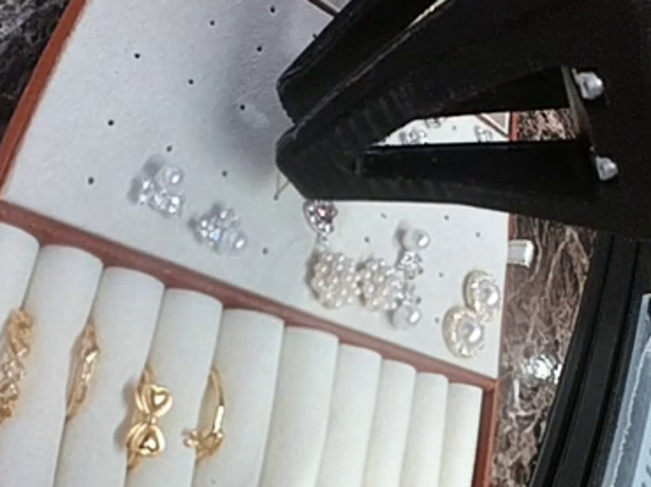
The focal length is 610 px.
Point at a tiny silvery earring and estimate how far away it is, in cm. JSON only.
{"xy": [155, 188], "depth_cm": 11.9}
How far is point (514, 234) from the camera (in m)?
0.243
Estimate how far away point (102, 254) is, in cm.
11.4
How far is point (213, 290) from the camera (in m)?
0.129
